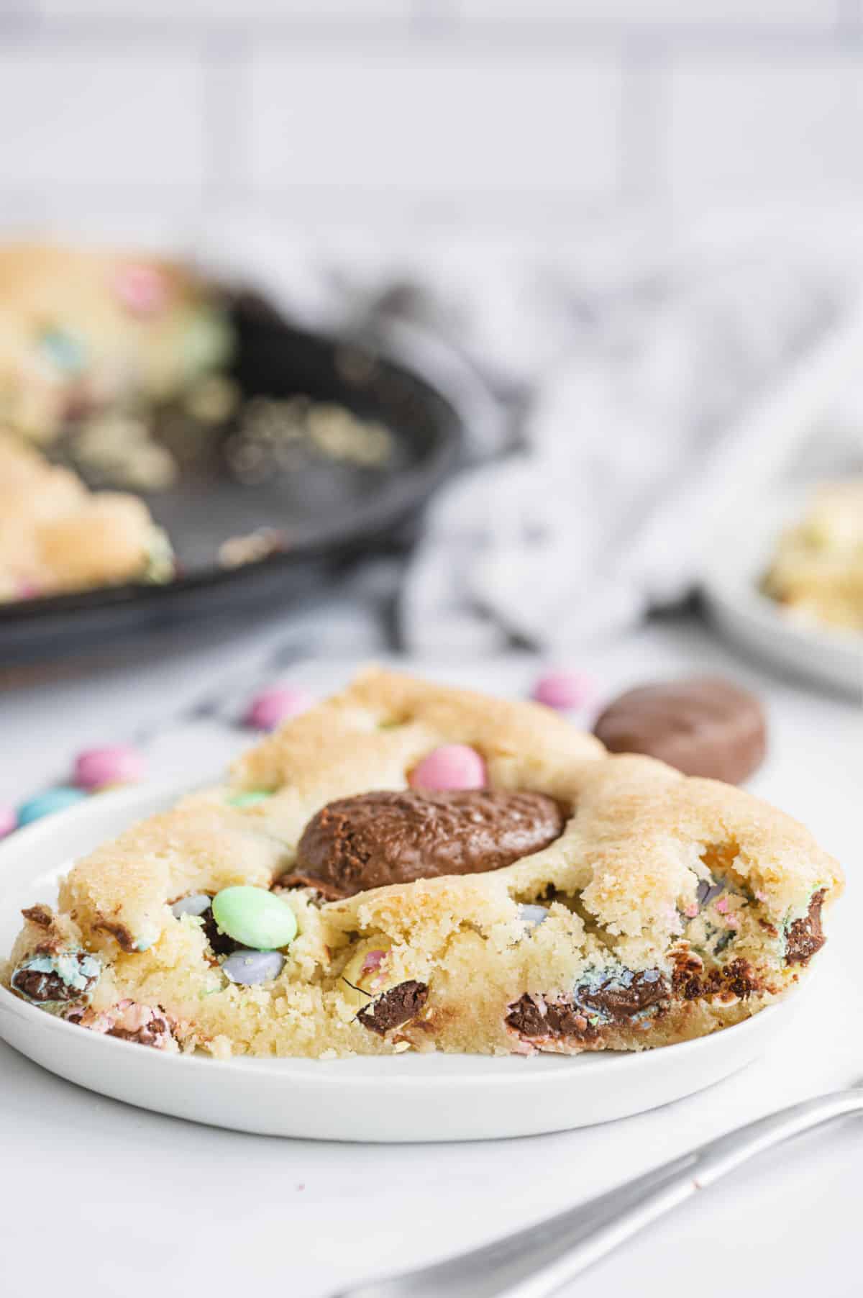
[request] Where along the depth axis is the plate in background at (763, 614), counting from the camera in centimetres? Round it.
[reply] 52cm.
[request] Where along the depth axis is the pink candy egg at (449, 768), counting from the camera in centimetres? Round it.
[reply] 39cm.
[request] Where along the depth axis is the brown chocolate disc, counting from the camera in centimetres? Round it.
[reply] 44cm.
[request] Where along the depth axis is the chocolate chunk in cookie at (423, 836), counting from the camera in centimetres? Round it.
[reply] 36cm.
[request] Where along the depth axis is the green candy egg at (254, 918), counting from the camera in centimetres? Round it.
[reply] 35cm.
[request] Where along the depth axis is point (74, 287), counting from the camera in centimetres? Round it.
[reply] 69cm.
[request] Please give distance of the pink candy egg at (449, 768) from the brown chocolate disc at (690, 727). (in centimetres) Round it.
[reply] 7cm.
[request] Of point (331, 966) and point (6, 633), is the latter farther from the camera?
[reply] Yes.
